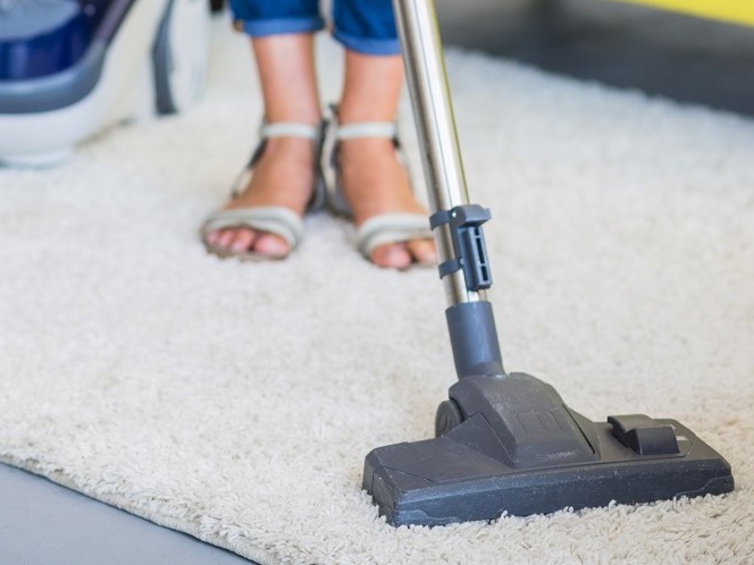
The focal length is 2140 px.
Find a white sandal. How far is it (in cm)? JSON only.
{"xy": [340, 202], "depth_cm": 237.8}
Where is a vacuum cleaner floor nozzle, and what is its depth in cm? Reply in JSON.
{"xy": [536, 460], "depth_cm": 170.4}
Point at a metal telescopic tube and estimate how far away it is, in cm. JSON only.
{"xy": [425, 61], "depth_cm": 182.3}
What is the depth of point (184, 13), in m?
2.765
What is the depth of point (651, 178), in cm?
254.8
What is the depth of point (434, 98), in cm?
181.4
